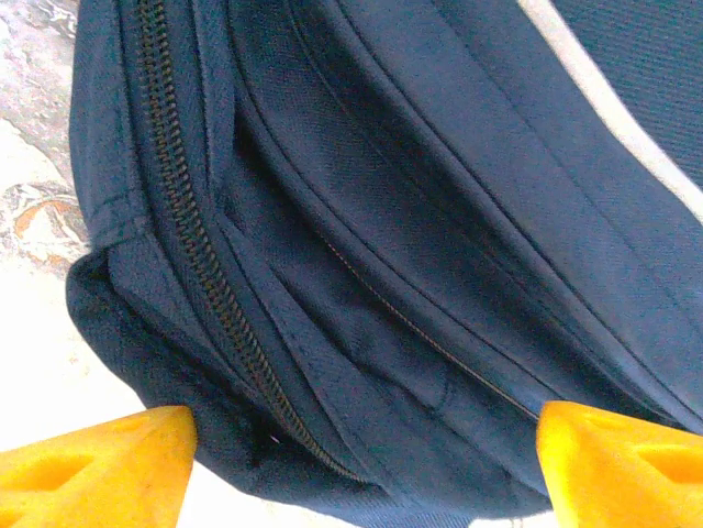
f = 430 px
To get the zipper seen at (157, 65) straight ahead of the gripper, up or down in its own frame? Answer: Up.
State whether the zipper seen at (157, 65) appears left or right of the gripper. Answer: Left.
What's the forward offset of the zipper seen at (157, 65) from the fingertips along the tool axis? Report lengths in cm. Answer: 1.8 centimetres.
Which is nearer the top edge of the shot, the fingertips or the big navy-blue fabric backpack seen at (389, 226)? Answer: The big navy-blue fabric backpack seen at (389, 226).
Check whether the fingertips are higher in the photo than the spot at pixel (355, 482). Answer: Yes.
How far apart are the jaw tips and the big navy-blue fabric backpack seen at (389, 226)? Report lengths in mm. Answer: 52 millimetres.
